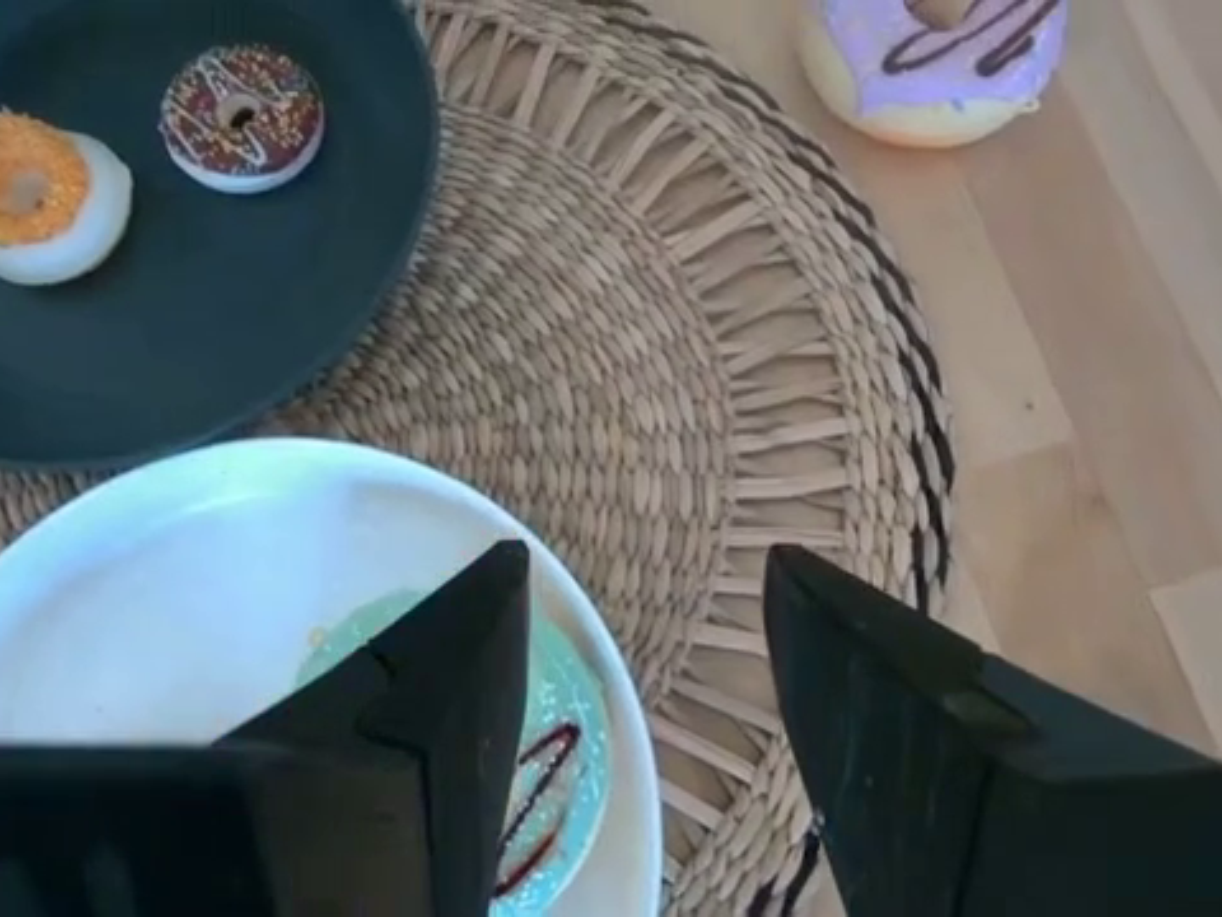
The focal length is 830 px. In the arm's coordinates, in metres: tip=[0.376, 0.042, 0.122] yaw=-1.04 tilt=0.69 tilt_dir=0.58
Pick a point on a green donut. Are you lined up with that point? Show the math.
Green donut: at (558, 745)
Spot straight below the gripper: (633, 669)
Gap right in the picture ≈ -0.018 m
Gap up in the picture ≈ -0.019 m
Picture right, in the arm's axes = (cos(yaw), sin(yaw)) = (cos(-1.04), sin(-1.04)) = (0.506, -0.862)
Picture up, in the arm's axes = (-sin(yaw), cos(yaw)) = (0.862, 0.506)
Move = gap right × picture right + gap up × picture up = -0.018 × (0.506, -0.862) + (-0.019) × (0.862, 0.506) = (-0.025, 0.006) m
New position = tip + move = (0.376, 0.042) + (-0.025, 0.006) = (0.351, 0.048) m
Length of the move = √((-0.025)² + 0.006²) = 0.026 m
Lined up (within 0.02 m)? 0.026 ≥ 0.02, so no
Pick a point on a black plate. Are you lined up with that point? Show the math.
Black plate: at (95, 357)
Spot straight below the gripper: (633, 669)
Gap right in the picture ≈ -0.159 m
Gap up in the picture ≈ 0.089 m
Picture right, in the arm's axes = (cos(yaw), sin(yaw)) = (cos(-1.04), sin(-1.04)) = (0.506, -0.862)
Picture up, in the arm's axes = (-sin(yaw), cos(yaw)) = (0.862, 0.506)
Move = gap right × picture right + gap up × picture up = -0.159 × (0.506, -0.862) + 0.089 × (0.862, 0.506) = (-0.004, 0.182) m
New position = tip + move = (0.376, 0.042) + (-0.004, 0.182) = (0.372, 0.224) m
Length of the move = √((-0.004)² + 0.182²) = 0.182 m
Lined up (within 0.02 m)? 0.182 ≥ 0.02, so no
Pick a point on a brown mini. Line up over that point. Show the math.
Brown mini: at (240, 115)
Spot straight below the gripper: (633, 669)
Gap right in the picture ≈ -0.117 m
Gap up in the picture ≈ 0.162 m
Picture right, in the arm's axes = (cos(yaw), sin(yaw)) = (cos(-1.04), sin(-1.04)) = (0.506, -0.862)
Picture up, in the arm's axes = (-sin(yaw), cos(yaw)) = (0.862, 0.506)
Move = gap right × picture right + gap up × picture up = -0.117 × (0.506, -0.862) + 0.162 × (0.862, 0.506) = (0.080, 0.183) m
New position = tip + move = (0.376, 0.042) + (0.080, 0.183) = (0.456, 0.225) m
Length of the move = √(0.080² + 0.183²) = 0.200 m
Lined up already (within 0.02 m)? 0.200 ≥ 0.02, so no
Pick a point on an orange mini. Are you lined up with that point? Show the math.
Orange mini: at (19, 184)
Spot straight below the gripper: (633, 669)
Gap right in the picture ≈ -0.174 m
Gap up in the picture ≈ 0.131 m
Picture right, in the arm's axes = (cos(yaw), sin(yaw)) = (cos(-1.04), sin(-1.04)) = (0.506, -0.862)
Picture up, in the arm's axes = (-sin(yaw), cos(yaw)) = (0.862, 0.506)
Move = gap right × picture right + gap up × picture up = -0.174 × (0.506, -0.862) + 0.131 × (0.862, 0.506) = (0.025, 0.216) m
New position = tip + move = (0.376, 0.042) + (0.025, 0.216) = (0.401, 0.258) m
Length of the move = √(0.025² + 0.216²) = 0.217 m
Lined up (within 0.02 m)? 0.217 ≥ 0.02, so no
